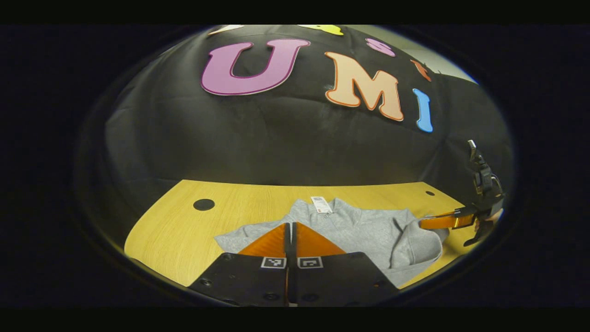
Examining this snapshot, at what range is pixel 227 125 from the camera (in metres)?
0.360

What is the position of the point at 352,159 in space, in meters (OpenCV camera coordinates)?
(0.204, -0.038, 0.497)

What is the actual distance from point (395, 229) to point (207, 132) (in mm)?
578

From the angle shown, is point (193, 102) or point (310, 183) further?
point (310, 183)

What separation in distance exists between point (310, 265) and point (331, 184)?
0.488 meters

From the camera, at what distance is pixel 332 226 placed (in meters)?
0.303

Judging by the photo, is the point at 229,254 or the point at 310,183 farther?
the point at 310,183

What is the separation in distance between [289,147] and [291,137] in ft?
0.108

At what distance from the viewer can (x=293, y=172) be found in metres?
0.468

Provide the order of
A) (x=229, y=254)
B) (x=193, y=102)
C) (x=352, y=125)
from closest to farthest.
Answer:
(x=229, y=254), (x=193, y=102), (x=352, y=125)

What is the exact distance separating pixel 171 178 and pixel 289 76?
52.1 centimetres

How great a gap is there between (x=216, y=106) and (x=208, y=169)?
0.214 m

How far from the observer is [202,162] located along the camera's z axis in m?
0.384

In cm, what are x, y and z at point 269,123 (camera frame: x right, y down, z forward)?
(-7.2, -14.3, 38.3)

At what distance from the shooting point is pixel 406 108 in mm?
429

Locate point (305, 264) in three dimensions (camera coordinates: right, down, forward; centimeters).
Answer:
(0.5, 6.0, 6.5)

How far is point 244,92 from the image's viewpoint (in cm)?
32.8

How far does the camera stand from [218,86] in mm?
300

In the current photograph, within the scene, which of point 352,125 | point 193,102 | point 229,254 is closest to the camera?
point 229,254

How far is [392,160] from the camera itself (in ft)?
1.735

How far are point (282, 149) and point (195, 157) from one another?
27.2 centimetres

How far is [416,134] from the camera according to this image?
1.530 ft
